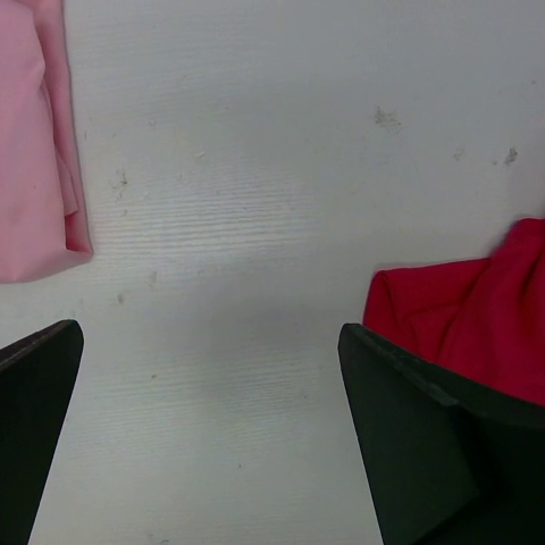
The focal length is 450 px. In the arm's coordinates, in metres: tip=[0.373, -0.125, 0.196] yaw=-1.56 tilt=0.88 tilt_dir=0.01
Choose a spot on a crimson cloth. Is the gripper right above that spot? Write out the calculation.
Crimson cloth: at (504, 320)
Spot straight below the gripper: (217, 303)
Error right in the picture ≈ 0.185 m
Error up in the picture ≈ -0.008 m
Picture right, in the arm's axes = (cos(yaw), sin(yaw)) = (cos(-1.56), sin(-1.56)) = (0.011, -1.000)
Picture up, in the arm's axes = (-sin(yaw), cos(yaw)) = (1.000, 0.011)
Move = error right · picture right + error up · picture up = 0.185 · (0.011, -1.000) + (-0.008) · (1.000, 0.011) = (-0.006, -0.185) m
Goal = tip + move = (0.373, -0.125) + (-0.006, -0.185) = (0.367, -0.310) m
Length of the move = √((-0.006)² + (-0.185)²) = 0.185 m
Lined up (within 0.02 m)? 0.185 ≥ 0.02, so no
